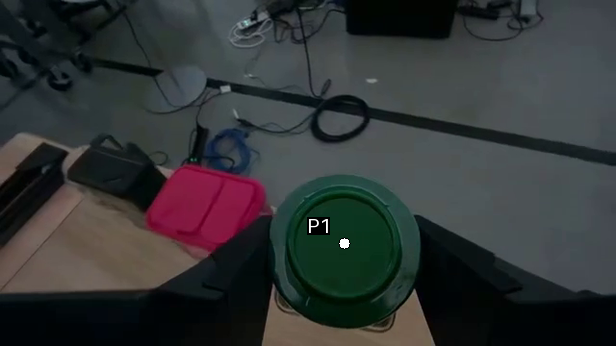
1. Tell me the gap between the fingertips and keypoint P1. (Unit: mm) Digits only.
25
